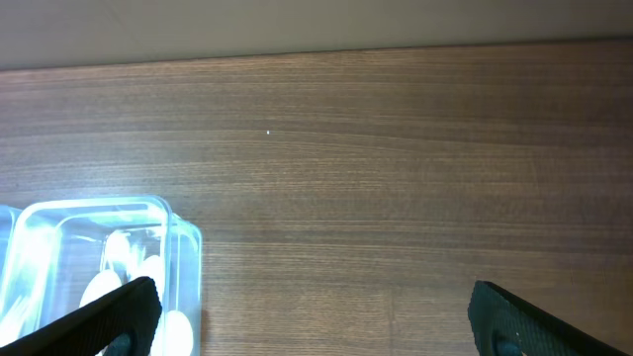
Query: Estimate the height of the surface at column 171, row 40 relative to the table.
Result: Its height is 2.7 cm.
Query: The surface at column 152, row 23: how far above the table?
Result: Its height is 5.6 cm.
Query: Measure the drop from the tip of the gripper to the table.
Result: The tips are 24.9 cm up.
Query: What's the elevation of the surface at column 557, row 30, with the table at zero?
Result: It's 1.5 cm up.
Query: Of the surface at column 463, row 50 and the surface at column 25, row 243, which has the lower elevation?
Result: The surface at column 463, row 50 is lower.
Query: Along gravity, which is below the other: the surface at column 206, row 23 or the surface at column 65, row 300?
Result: It's the surface at column 65, row 300.
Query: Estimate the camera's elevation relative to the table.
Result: The camera is at 34.9 cm.
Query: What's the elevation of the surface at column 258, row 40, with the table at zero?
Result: It's 1.9 cm up.
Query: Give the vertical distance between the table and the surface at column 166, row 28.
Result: Its height is 4.7 cm.
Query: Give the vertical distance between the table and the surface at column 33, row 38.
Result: It's 4.0 cm up.
